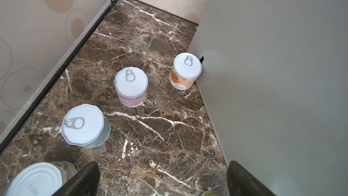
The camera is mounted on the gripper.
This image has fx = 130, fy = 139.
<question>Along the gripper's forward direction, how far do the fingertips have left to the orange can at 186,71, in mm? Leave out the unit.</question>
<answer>256</answer>
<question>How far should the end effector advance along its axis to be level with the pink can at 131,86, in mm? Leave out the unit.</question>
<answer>210</answer>
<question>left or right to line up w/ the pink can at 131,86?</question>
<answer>left</answer>
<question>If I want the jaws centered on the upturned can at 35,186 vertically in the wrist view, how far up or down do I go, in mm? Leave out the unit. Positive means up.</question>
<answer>-123</answer>
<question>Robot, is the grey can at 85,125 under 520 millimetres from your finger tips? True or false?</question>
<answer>True.</answer>
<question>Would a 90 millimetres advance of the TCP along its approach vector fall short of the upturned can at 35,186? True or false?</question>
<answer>False.</answer>
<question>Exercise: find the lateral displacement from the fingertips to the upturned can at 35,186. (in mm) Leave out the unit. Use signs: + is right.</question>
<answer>-199</answer>
